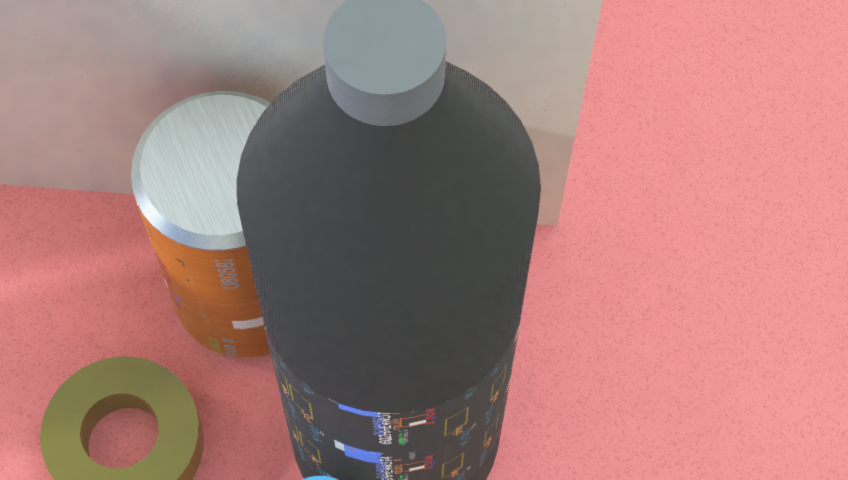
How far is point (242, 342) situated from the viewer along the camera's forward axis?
2.173 feet

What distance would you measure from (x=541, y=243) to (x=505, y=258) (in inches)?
10.37

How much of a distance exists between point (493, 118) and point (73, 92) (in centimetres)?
25.2

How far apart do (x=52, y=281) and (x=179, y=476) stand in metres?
0.115

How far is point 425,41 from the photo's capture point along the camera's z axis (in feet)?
1.274

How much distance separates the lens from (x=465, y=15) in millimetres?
559

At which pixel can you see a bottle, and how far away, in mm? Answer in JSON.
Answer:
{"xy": [390, 250], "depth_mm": 426}

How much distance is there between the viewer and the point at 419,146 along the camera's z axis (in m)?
0.407

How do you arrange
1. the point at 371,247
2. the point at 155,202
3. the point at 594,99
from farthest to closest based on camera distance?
the point at 594,99
the point at 155,202
the point at 371,247

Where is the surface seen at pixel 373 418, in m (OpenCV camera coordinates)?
(-0.016, 0.058, 0.519)

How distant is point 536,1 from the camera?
1.797 feet

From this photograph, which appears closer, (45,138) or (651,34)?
(45,138)

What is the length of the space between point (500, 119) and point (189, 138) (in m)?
0.181

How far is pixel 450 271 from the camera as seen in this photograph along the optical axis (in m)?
0.435

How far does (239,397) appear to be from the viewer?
26.64 inches

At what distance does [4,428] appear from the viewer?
2.199 ft

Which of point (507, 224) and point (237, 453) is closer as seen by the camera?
point (507, 224)

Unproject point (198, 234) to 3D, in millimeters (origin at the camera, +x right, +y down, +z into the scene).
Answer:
(-81, -2, 574)
